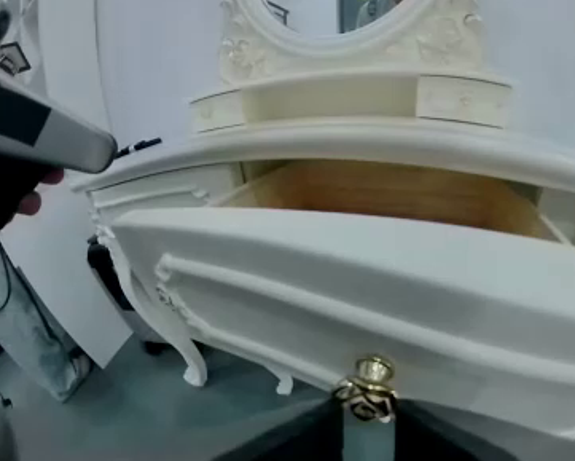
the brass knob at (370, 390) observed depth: 8 cm
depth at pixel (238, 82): 65 cm
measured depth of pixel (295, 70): 57 cm
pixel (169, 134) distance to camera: 84 cm
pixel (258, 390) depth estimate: 74 cm
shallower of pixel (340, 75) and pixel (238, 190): pixel (238, 190)
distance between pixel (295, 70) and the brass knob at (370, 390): 68 cm
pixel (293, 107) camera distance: 60 cm
